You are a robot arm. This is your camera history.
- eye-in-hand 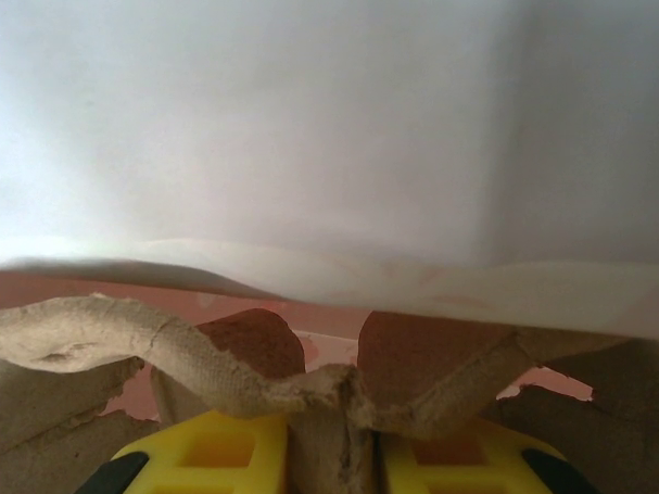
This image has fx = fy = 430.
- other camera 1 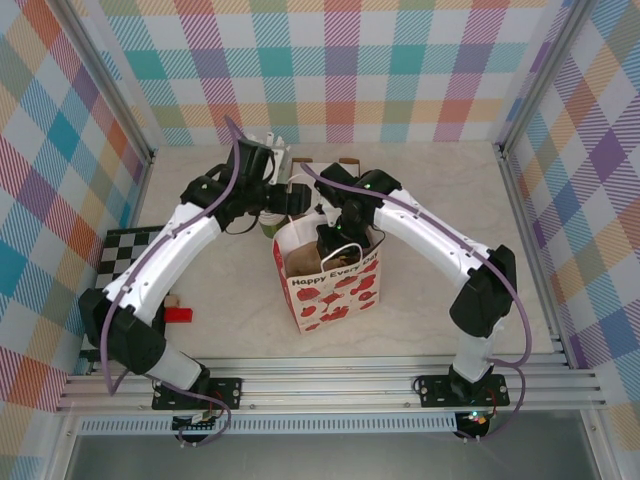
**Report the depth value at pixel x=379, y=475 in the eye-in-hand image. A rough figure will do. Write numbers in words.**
Six centimetres.

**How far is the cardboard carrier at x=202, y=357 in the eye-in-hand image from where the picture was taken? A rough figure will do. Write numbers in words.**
Six centimetres.

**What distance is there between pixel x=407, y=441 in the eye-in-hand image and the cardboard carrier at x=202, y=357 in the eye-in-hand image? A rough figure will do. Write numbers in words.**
Three centimetres.

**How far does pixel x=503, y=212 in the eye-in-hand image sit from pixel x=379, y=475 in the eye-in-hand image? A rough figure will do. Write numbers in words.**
Four centimetres.

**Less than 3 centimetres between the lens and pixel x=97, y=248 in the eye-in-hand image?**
No.

